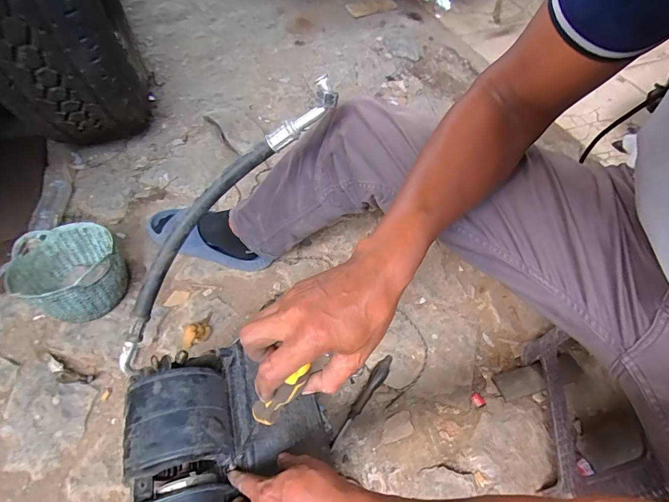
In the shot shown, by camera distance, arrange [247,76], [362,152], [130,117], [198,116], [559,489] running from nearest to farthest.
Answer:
1. [362,152]
2. [559,489]
3. [130,117]
4. [198,116]
5. [247,76]

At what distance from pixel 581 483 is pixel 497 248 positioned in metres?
0.366

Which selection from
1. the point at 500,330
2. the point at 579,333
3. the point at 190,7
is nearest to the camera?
the point at 579,333

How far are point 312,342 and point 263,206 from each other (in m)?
0.461

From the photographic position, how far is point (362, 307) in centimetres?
31.0

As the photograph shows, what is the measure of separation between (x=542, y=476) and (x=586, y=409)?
0.162 metres

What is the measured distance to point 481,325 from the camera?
0.792 m

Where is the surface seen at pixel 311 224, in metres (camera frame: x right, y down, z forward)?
(-0.040, -0.046, 0.658)

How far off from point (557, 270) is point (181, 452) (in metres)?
0.447

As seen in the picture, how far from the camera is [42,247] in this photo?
30.26 inches

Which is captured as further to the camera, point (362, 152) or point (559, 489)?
point (559, 489)

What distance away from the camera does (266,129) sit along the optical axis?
1.136m

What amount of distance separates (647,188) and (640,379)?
0.582 ft

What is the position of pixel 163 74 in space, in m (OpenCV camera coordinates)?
(-0.567, -0.585, 1.271)

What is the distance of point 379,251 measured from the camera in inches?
13.21

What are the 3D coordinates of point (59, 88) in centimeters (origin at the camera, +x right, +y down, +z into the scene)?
(-52.8, -31.2, 73.7)

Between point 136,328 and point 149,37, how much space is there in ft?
4.333

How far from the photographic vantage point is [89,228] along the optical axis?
2.605 feet

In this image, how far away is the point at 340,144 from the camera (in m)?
0.521

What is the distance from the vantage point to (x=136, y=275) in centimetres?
86.0

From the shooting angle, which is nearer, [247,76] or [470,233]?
[470,233]

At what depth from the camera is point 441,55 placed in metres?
1.370

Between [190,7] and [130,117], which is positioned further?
[190,7]
